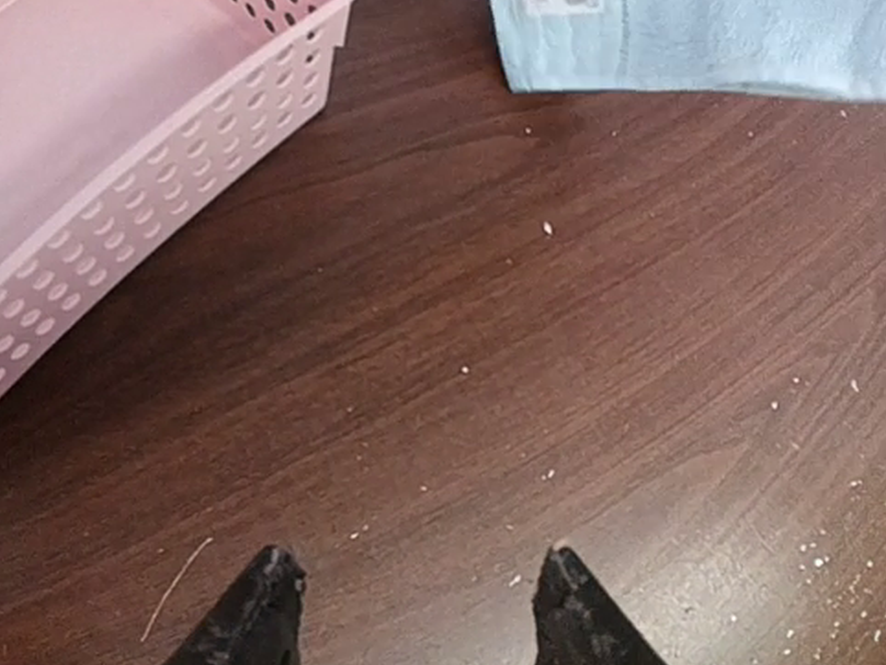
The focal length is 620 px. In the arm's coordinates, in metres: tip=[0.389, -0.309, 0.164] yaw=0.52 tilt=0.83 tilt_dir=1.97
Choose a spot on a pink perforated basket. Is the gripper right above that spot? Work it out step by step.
Pink perforated basket: pixel (56, 67)
Spot straight below the gripper: (364, 537)
Gap right in the image ≈ -0.172 m
Gap up in the image ≈ 0.213 m
Image right, in the arm's axes = (cos(yaw), sin(yaw)) = (cos(0.52), sin(0.52)) = (0.868, 0.497)
Image up, in the arm's axes = (-sin(yaw), cos(yaw)) = (-0.497, 0.868)
Move = gap right × image right + gap up × image up = -0.172 × (0.868, 0.497) + 0.213 × (-0.497, 0.868) = (-0.255, 0.099) m
Goal = tip + move = (0.389, -0.309) + (-0.255, 0.099) = (0.134, -0.210) m
Length of the move = √((-0.255)² + 0.099²) = 0.274 m
Lined up (within 0.02 m)? 0.274 ≥ 0.02, so no
